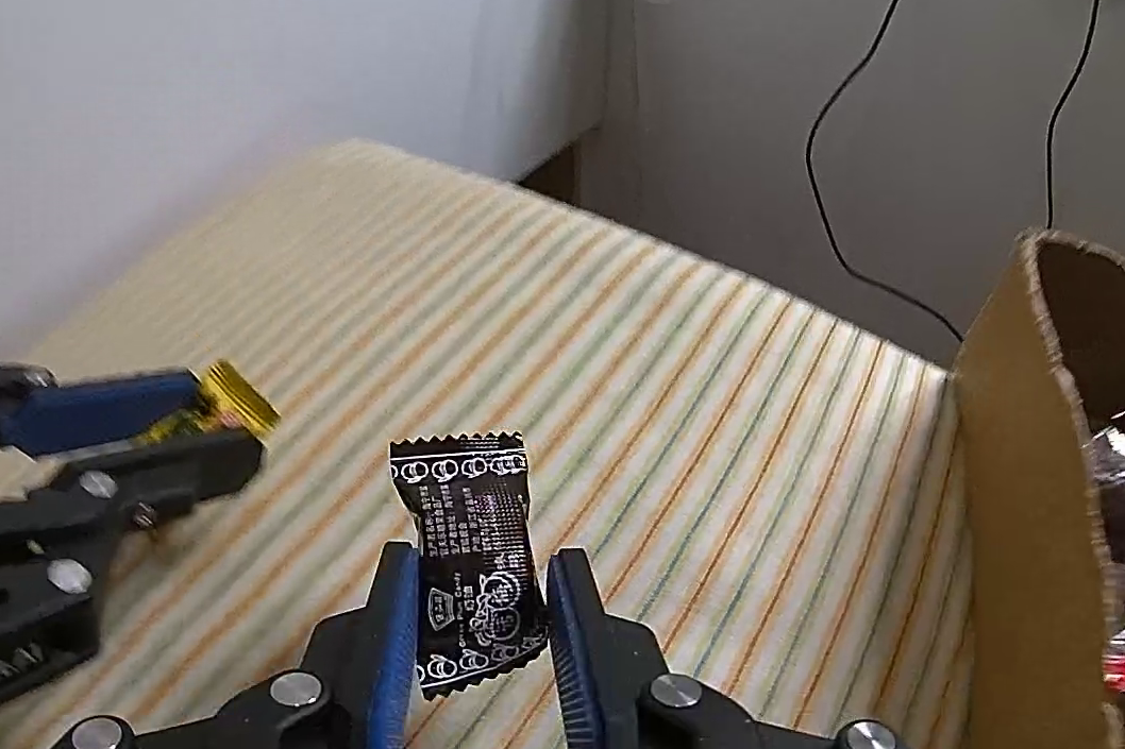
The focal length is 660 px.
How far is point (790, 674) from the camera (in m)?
0.14
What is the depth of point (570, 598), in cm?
10.4
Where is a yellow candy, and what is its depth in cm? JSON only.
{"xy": [245, 392], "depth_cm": 16.4}
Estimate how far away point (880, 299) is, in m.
0.48
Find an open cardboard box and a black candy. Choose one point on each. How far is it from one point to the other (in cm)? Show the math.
Open cardboard box: pixel (1024, 495), depth ≈ 11.9 cm
Black candy: pixel (466, 495), depth ≈ 12.7 cm
Difference in the image plane ≈ 13.8 cm
Depth difference = 12.7 - 11.9 = 0.8 cm
Straight-line distance = √(difference in the image plane² + depth difference²) = √(13.8² + 0.8²) = 13.8 cm
